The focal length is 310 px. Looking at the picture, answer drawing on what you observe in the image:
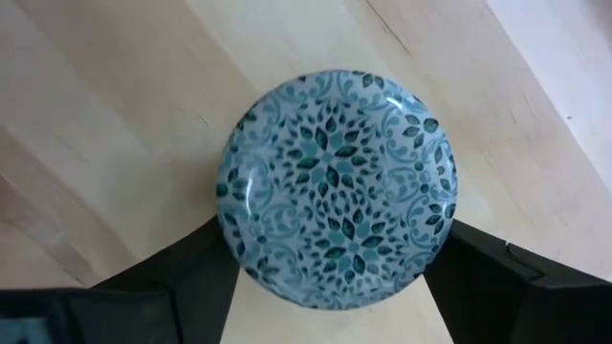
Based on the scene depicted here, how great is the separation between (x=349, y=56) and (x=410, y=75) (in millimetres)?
24

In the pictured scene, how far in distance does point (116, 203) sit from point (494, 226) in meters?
0.147

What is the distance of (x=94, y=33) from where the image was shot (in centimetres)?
10.6

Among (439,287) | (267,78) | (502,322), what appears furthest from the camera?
(267,78)

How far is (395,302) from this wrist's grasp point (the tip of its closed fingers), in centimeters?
4.7

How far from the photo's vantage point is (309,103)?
7.3 centimetres

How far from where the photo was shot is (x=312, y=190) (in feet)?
0.248

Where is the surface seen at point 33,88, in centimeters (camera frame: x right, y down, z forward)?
(-9.3, -2.8, 10.6)

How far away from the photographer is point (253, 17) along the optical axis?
11.0cm

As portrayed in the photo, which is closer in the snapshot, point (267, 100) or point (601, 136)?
point (267, 100)

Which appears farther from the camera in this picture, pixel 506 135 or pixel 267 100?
pixel 506 135

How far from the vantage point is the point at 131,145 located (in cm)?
11.1

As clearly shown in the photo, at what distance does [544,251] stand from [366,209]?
0.339ft

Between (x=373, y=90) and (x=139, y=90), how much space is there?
0.083m

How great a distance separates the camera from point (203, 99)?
112mm

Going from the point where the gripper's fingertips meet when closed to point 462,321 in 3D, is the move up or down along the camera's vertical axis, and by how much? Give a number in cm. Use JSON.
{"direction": "down", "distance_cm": 2.1}

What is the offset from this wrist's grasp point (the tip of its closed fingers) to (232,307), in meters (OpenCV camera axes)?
(-0.038, 0.035, 0.012)

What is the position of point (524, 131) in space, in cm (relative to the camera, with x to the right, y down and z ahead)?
(8.7, -1.5, 12.2)

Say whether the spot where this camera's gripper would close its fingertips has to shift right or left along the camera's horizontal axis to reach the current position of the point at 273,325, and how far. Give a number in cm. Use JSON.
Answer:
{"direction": "left", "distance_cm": 2.3}

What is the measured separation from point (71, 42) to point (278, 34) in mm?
71

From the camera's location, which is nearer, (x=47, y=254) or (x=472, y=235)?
(x=472, y=235)

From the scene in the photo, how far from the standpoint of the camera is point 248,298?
0.396 feet

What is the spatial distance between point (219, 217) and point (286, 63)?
63 millimetres

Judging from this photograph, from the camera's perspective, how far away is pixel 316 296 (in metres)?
0.077

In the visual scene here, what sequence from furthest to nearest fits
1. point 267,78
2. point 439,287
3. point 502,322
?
point 267,78, point 439,287, point 502,322

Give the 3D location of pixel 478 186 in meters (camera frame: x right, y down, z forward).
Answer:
(0.070, 0.007, 0.123)

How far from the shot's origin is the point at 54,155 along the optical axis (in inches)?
4.30
